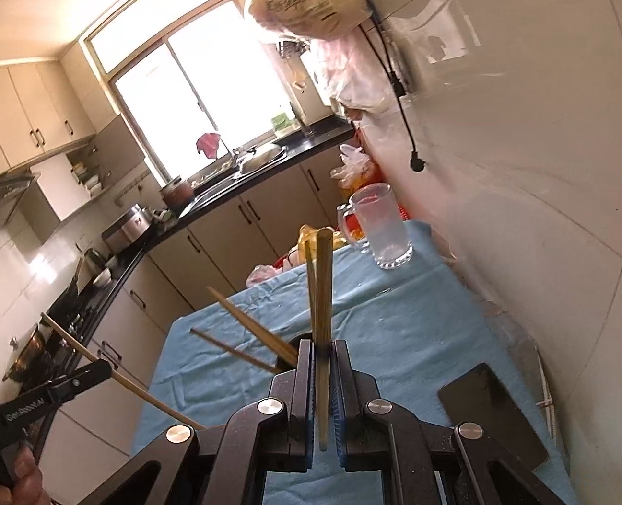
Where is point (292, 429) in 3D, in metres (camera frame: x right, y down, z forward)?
(-0.005, 0.048, 0.070)

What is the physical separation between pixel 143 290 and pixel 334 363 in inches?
66.64

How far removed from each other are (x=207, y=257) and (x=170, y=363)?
45.12 inches

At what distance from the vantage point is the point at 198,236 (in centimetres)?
163.2

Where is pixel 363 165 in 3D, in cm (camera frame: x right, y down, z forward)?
(23.1, -39.0, 126.1)

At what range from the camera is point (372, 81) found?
0.596 metres

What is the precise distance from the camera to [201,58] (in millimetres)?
1641

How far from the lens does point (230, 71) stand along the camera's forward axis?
67.44 inches

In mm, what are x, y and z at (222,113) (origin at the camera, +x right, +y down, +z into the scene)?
(-628, -994, 1858)

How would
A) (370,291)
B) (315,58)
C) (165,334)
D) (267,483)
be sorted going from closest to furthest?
1. (267,483)
2. (370,291)
3. (315,58)
4. (165,334)

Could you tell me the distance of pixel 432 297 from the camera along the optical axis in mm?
452

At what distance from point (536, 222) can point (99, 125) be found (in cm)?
250.2

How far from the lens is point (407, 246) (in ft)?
1.810

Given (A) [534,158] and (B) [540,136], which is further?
(A) [534,158]

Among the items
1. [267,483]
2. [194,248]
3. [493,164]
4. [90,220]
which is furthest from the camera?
[90,220]

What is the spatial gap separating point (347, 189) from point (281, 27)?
919 mm

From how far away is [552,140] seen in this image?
0.721 feet

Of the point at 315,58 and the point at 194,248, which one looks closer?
the point at 315,58

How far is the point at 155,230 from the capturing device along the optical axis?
5.896 ft

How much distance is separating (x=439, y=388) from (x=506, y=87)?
38.7cm

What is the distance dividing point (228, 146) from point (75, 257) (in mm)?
1330

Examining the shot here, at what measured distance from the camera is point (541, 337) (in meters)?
0.388
